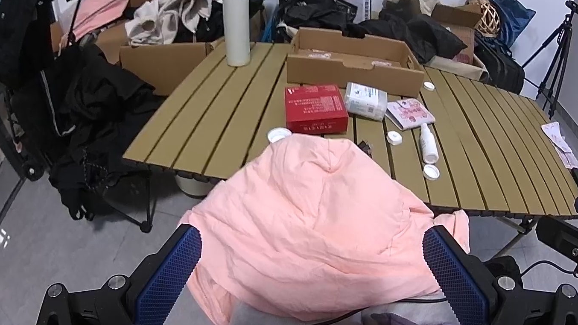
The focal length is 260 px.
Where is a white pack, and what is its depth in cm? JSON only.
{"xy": [365, 100], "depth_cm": 47.2}
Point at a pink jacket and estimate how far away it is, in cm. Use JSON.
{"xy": [313, 229], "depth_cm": 27.0}
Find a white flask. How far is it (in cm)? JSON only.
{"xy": [236, 24], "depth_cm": 55.1}
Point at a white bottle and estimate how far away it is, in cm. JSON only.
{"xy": [427, 144], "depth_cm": 43.0}
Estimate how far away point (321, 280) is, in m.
0.238
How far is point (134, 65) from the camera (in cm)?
75.9
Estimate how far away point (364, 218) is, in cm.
26.7
